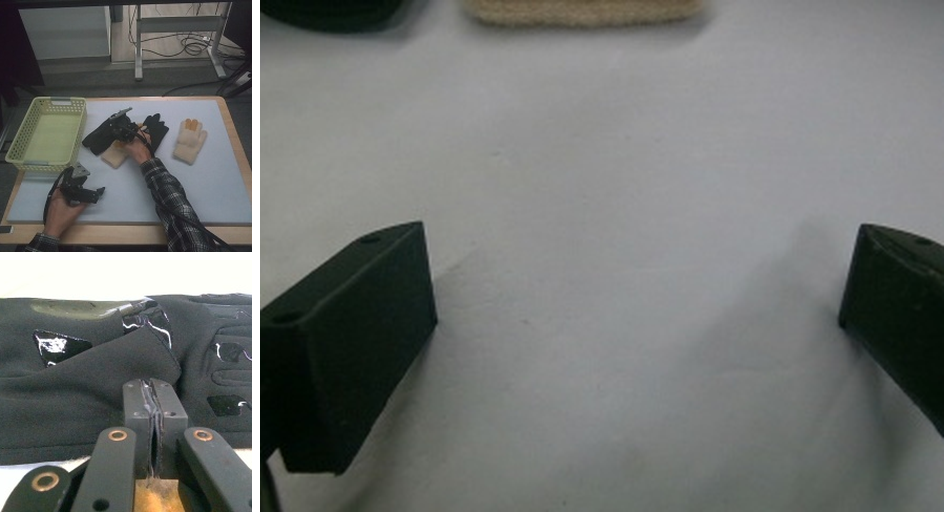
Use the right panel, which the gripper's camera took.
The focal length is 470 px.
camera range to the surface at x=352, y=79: 5 inches
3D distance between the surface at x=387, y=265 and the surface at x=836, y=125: 5 inches
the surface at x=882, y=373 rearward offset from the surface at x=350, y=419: 1 inch
